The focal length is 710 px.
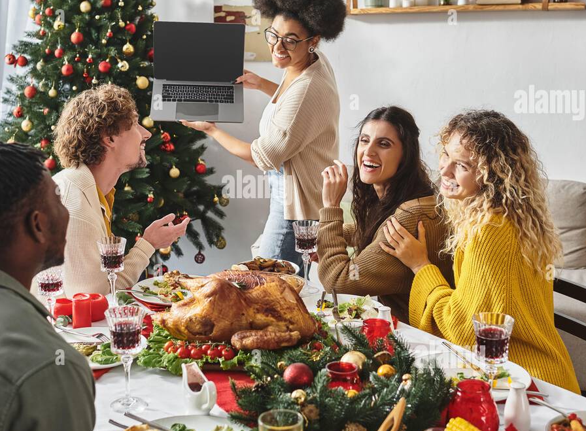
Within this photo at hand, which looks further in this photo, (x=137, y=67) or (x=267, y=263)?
(x=137, y=67)

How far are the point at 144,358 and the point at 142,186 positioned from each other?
211cm

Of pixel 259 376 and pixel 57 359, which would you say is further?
pixel 259 376

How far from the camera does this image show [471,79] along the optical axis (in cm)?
424

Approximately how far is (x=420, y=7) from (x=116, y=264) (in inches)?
111

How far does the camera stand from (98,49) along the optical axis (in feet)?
11.8

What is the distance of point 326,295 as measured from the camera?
2.26 metres

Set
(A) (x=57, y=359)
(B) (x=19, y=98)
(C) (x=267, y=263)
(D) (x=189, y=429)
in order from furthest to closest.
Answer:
1. (B) (x=19, y=98)
2. (C) (x=267, y=263)
3. (D) (x=189, y=429)
4. (A) (x=57, y=359)

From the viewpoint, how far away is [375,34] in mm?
4383

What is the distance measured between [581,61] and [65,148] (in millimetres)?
2944

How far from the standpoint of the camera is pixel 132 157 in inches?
98.4

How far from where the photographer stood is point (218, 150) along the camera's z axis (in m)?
4.72

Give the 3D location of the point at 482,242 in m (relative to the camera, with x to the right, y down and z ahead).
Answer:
(0.49, 0.07, 1.86)

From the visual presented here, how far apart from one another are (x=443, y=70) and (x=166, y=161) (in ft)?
5.73

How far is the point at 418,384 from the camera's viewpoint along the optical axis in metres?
1.34

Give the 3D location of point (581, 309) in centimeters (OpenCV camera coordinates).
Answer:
(131, 43, 330)

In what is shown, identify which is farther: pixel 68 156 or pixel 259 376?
pixel 68 156

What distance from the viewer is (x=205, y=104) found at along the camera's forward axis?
370 centimetres

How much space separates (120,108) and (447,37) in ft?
7.98

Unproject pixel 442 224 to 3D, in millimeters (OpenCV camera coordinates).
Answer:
(474, 29, 2287)

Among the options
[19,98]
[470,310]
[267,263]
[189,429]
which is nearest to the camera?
[189,429]

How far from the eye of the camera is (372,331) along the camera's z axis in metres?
1.78

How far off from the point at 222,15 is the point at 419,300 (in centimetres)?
307
